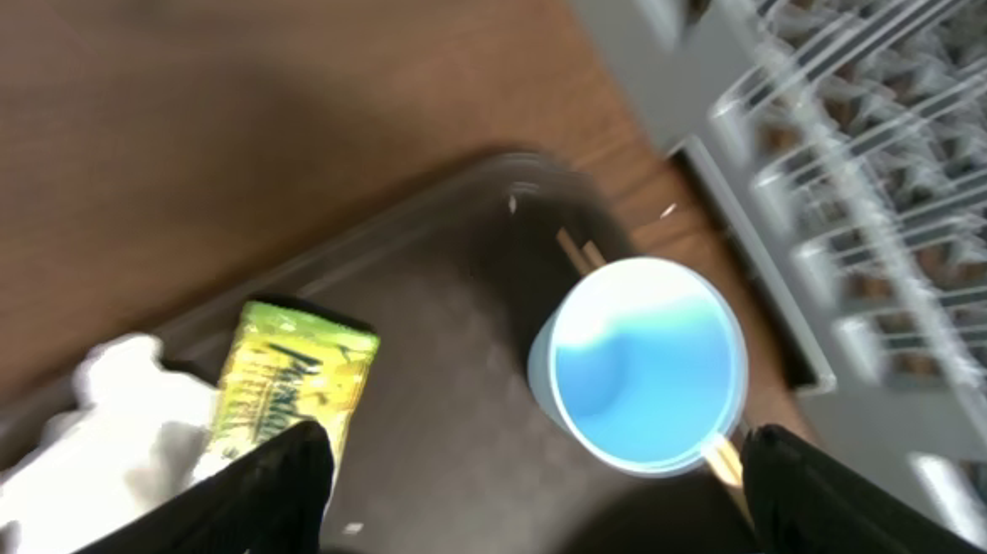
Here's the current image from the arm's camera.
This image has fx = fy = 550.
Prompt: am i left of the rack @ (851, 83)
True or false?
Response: true

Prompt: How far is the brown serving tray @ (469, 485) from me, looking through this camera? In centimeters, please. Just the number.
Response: 25.4

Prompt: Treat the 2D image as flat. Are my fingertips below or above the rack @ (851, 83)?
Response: below

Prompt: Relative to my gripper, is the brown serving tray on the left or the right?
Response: left

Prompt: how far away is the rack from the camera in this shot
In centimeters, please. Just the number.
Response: 34.6

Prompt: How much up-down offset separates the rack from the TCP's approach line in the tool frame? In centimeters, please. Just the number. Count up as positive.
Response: 2.1

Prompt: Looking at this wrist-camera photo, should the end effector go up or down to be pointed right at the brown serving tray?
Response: down

